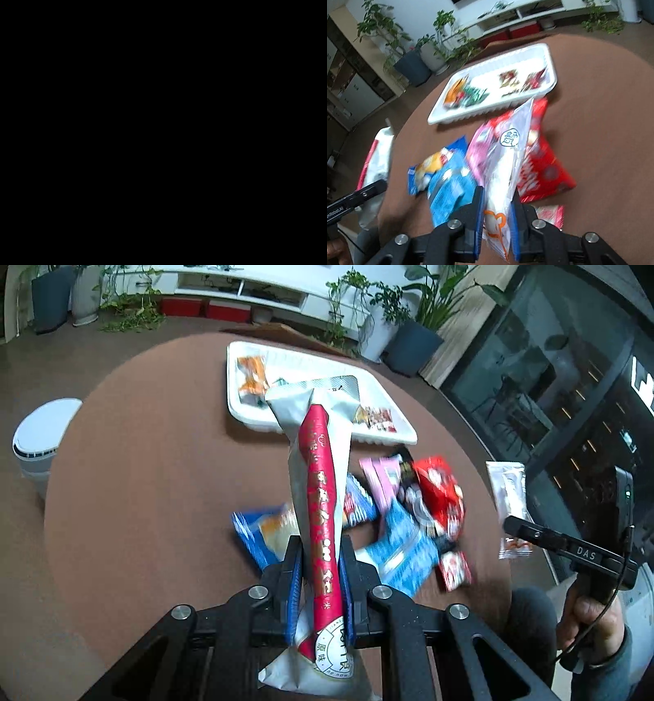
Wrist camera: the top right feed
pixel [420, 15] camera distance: 1.726 m
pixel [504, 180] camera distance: 0.110 m
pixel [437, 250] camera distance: 0.054 m
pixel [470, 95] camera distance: 0.364 m
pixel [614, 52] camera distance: 0.260 m
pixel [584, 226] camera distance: 0.128 m
